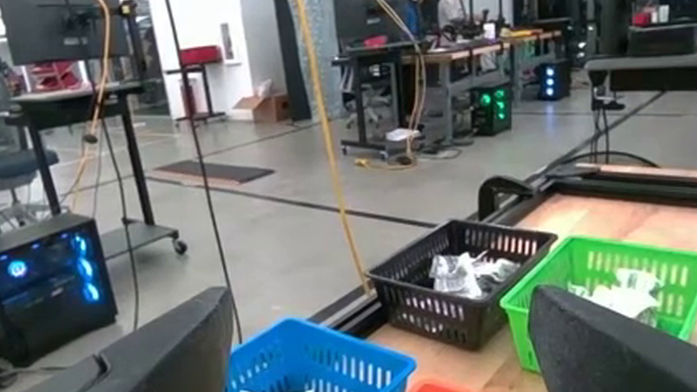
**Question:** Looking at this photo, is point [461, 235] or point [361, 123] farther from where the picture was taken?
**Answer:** point [361, 123]

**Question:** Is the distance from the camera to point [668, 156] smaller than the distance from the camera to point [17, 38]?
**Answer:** no

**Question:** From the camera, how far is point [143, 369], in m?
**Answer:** 0.07

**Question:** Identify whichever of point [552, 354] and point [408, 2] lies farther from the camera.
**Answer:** point [408, 2]

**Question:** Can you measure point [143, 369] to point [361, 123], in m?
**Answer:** 4.04

